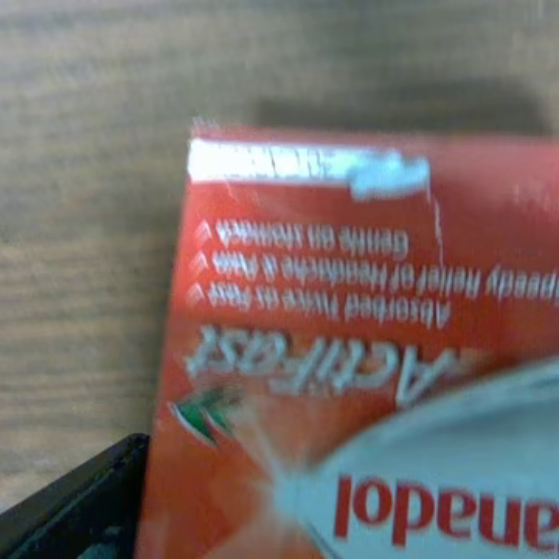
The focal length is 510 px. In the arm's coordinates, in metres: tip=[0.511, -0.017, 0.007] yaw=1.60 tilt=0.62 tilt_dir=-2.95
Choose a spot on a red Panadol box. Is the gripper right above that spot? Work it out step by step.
Red Panadol box: pixel (390, 311)
Spot straight below the gripper: (344, 458)
Gap right in the image ≈ 0.010 m
Gap up in the image ≈ 0.025 m
Image right, in the arm's axes = (cos(yaw), sin(yaw)) = (cos(1.60), sin(1.60)) = (-0.029, 1.000)
Image up, in the arm's axes = (-sin(yaw), cos(yaw)) = (-1.000, -0.029)
Move = gap right × image right + gap up × image up = 0.010 × (-0.029, 1.000) + 0.025 × (-1.000, -0.029) = (-0.025, 0.009) m
New position = tip + move = (0.511, -0.017) + (-0.025, 0.009) = (0.486, -0.008) m
Distance to move = √((-0.025)² + 0.009²) = 0.027 m
Lined up (within 0.02 m)? 0.027 ≥ 0.02, so no
